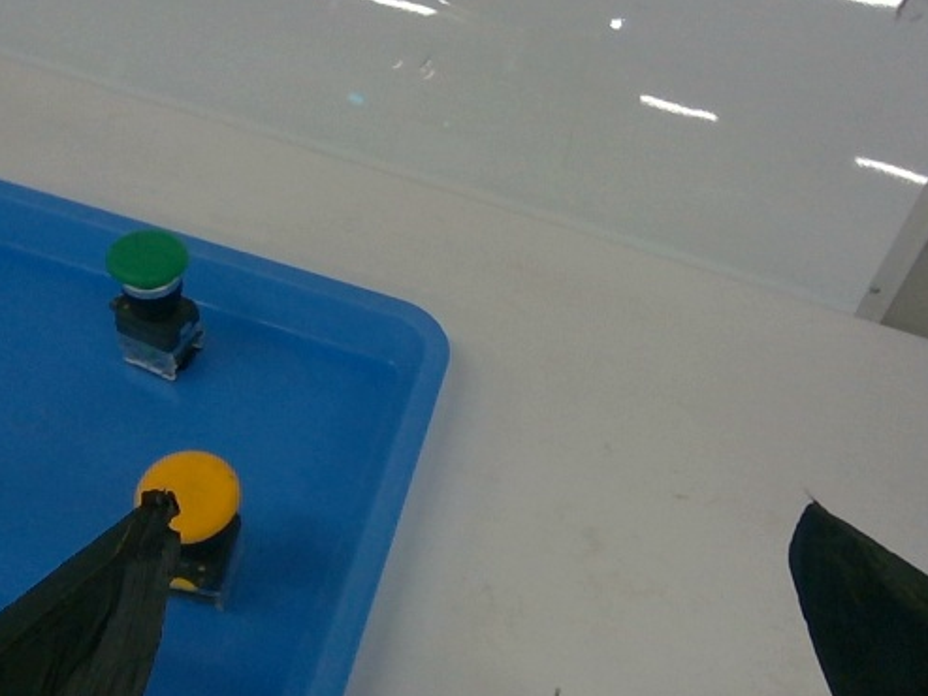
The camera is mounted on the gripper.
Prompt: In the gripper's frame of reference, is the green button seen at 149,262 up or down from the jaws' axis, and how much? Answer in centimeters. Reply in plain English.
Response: Move the gripper 7 cm down.

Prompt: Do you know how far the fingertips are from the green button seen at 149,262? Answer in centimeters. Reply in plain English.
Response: 29 cm in a straight line.

